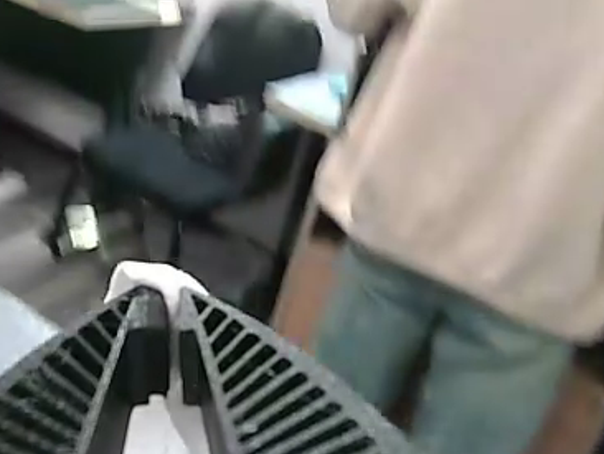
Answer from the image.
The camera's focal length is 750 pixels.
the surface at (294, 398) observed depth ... 10cm.
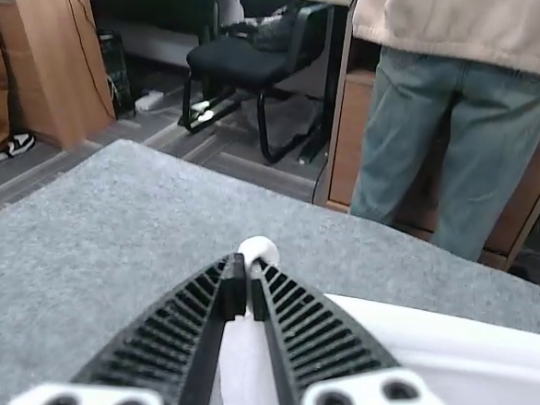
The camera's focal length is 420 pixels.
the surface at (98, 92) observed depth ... 192cm.
